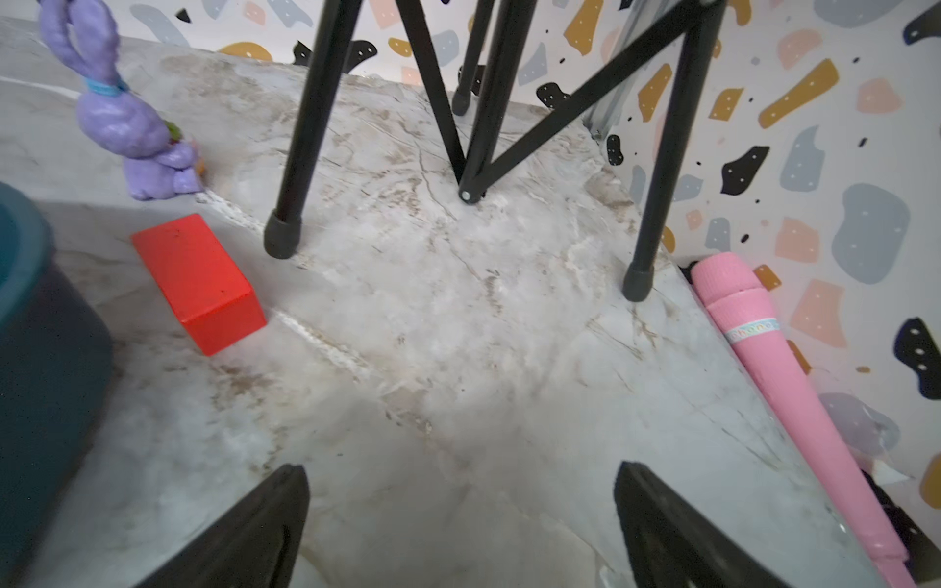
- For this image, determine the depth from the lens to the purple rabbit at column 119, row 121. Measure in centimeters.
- 16.5 cm
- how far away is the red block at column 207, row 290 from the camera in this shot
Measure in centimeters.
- 14.2 cm
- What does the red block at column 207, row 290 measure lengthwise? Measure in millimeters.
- 62 mm
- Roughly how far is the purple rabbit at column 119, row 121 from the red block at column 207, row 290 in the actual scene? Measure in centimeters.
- 10.4 cm
